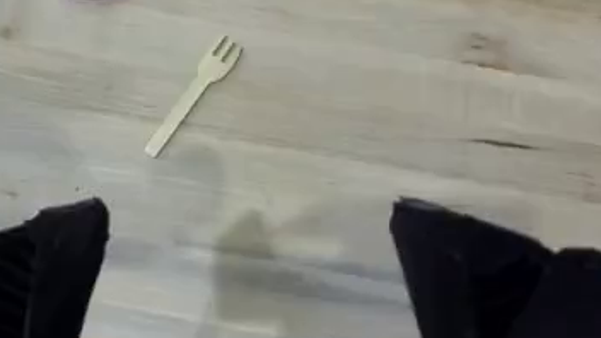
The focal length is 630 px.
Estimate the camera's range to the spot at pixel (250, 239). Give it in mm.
483 mm or so.
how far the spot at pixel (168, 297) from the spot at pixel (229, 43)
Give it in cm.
About 20.5 cm, straight-line.
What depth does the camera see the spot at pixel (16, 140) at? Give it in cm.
The spot at pixel (16, 140) sits about 47.7 cm away.
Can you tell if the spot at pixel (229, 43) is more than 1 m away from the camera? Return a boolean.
false
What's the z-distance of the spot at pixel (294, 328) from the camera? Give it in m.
The spot at pixel (294, 328) sits about 0.479 m away.
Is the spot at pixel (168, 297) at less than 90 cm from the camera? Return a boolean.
true
